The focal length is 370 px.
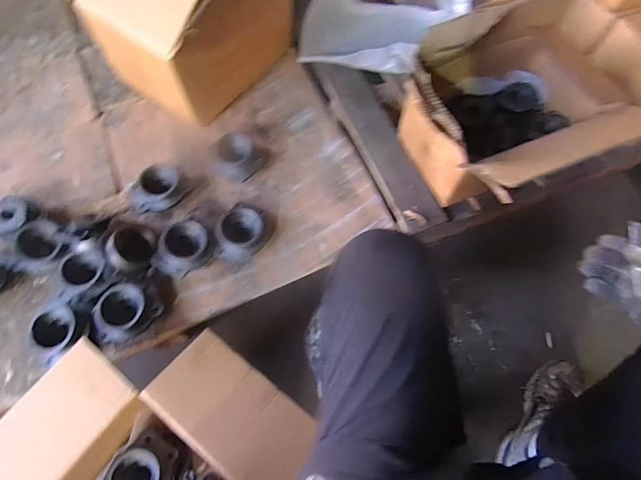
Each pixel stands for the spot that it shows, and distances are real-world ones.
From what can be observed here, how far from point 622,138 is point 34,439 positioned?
1.00 metres

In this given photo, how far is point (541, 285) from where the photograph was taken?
84.5cm

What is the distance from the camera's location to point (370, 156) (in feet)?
2.69

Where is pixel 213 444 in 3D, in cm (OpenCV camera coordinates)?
(-16.2, 31.1, 55.8)

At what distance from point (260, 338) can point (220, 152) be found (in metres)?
0.44

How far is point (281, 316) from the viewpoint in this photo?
0.88 m

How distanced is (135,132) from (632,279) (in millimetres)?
980

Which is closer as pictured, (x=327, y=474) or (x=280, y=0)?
(x=327, y=474)

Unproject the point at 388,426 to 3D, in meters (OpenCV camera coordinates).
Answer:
(0.062, 0.171, 0.336)

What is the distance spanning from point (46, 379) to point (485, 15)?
2.972 feet

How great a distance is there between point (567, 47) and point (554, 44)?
24mm

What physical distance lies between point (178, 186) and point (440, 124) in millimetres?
551

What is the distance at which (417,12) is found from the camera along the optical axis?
94.4cm

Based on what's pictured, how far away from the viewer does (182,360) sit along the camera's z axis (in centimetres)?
61.3

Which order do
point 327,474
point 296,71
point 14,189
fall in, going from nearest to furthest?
point 327,474 < point 14,189 < point 296,71

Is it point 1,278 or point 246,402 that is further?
point 1,278

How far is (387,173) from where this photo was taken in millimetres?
802

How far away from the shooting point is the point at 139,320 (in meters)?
0.69

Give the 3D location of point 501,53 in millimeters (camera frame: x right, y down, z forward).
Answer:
(369, -380, 748)

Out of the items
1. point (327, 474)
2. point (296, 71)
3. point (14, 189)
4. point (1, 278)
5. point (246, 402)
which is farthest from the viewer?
point (296, 71)

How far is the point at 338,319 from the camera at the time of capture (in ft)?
1.27

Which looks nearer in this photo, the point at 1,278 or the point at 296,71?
the point at 1,278

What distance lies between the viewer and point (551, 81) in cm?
77.9
